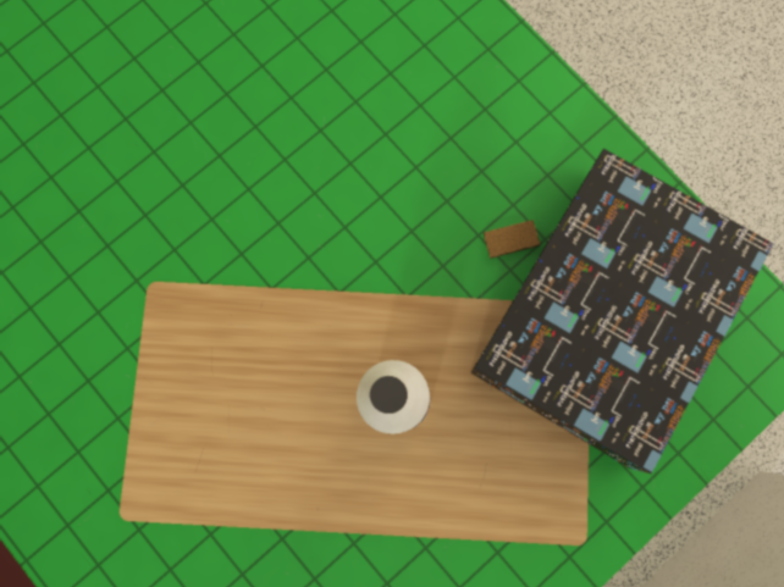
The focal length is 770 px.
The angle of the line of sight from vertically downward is 10°.
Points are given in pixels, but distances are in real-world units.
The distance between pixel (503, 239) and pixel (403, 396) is 27.7 centimeters.
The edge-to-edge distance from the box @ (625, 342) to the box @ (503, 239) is 0.5 centimeters.
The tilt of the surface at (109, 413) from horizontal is 0°.
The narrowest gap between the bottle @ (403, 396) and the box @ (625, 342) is 4.7 centimeters.
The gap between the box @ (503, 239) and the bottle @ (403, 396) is 14.8 centimeters.
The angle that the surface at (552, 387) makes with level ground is 0°.
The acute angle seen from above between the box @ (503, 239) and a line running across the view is 14°.
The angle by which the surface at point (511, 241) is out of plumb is 90°.
